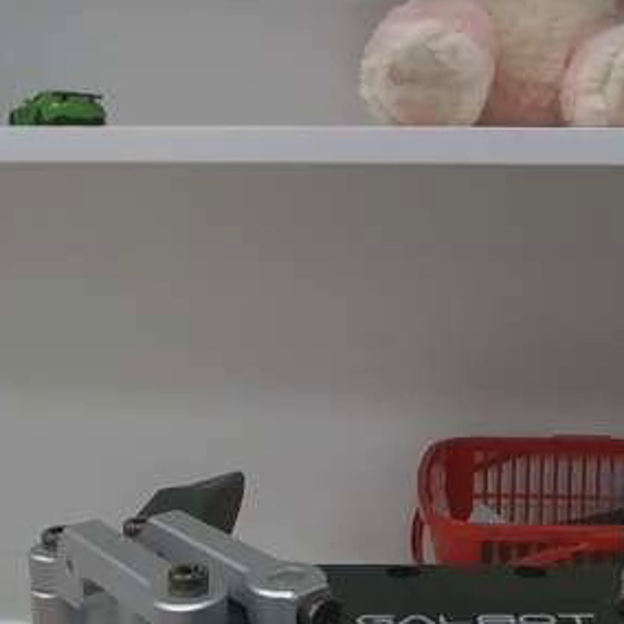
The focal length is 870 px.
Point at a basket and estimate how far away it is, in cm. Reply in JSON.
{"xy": [524, 482], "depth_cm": 68.9}
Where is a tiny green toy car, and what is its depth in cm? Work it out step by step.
Position in the image: (45, 108)
Opposite edges: (21, 107), (104, 109)
Span in pixels = √((104 - 21)² + (109 - 107)²) = 83 px
Physical span ≈ 5.0 cm
Distance from the camera = focal length × physical span / span in pixels = 870 × 5.0 / 83 = 52.4 cm
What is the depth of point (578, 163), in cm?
43.1
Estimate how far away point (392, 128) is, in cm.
43.3
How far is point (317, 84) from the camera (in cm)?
66.8
